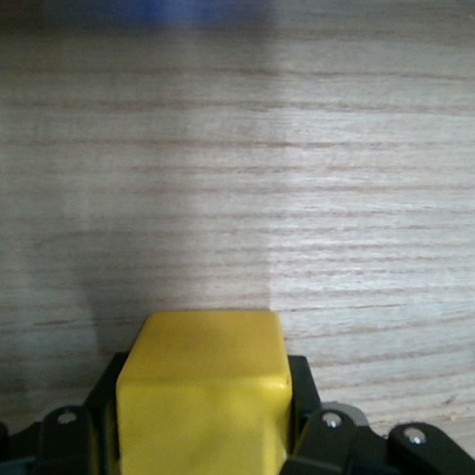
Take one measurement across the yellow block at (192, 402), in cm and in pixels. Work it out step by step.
Physical size ~ 4.8 cm
Edge pixels: (117, 402), (290, 402)
Apparent size = 290 - 117 = 173 px
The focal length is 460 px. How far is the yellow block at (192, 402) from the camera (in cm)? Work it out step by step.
Depth = focal length * physical size / apparent size = 460 * 4.8 / 173 = 12.8 cm
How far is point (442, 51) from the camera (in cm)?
16.1
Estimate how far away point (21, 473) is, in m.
0.090
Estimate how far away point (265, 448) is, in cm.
12.7
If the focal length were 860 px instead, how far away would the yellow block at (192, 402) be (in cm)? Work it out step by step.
Depth = focal length * physical size / apparent size = 860 * 4.8 / 173 = 23.9 cm
